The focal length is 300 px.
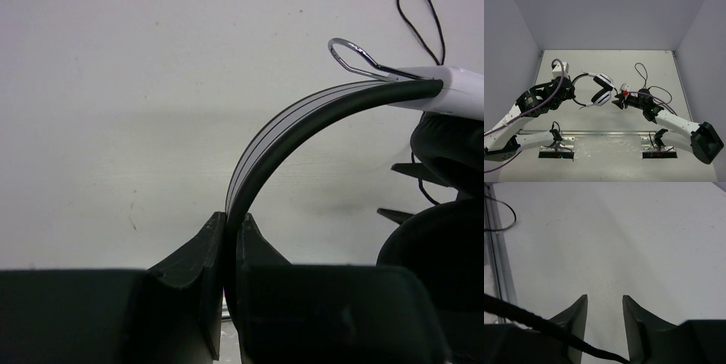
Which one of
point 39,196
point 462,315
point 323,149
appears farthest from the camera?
point 323,149

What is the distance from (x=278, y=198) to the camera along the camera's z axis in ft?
1.599

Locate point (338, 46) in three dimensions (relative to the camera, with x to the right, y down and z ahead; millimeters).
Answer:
(175, -258, 545)

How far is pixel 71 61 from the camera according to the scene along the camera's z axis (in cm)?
46.3

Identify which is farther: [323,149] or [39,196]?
[323,149]

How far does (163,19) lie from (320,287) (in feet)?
1.865

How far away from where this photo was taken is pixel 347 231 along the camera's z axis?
500mm

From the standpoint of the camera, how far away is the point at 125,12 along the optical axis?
19.25 inches

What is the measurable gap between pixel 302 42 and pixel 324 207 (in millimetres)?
302

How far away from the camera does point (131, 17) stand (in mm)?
489

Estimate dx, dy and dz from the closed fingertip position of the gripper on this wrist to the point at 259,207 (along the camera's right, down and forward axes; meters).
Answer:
(0.031, 0.018, 0.331)

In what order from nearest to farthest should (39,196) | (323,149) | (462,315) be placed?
1. (462,315)
2. (39,196)
3. (323,149)

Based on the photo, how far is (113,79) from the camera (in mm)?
471

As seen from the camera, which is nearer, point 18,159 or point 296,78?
point 18,159

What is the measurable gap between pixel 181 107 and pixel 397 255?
390 millimetres

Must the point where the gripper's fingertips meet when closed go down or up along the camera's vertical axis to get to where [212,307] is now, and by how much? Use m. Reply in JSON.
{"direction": "down", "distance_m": 0.021}

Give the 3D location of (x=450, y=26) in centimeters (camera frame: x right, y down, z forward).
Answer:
(41.6, -32.0, 59.0)

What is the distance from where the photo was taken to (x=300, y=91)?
0.521 meters

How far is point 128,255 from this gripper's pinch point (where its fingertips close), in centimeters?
34.4

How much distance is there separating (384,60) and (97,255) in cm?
60.4

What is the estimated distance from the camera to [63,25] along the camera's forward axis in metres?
0.469

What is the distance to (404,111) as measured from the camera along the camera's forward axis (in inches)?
21.60

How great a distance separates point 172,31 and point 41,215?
35.8 centimetres

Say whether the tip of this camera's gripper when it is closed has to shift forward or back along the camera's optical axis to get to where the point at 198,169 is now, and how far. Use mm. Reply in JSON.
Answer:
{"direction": "forward", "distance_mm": 323}

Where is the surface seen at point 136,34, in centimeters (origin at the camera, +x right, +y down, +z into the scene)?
(-17.9, -25.2, 48.7)

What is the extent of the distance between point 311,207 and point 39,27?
0.525 metres

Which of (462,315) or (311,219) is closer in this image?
(462,315)
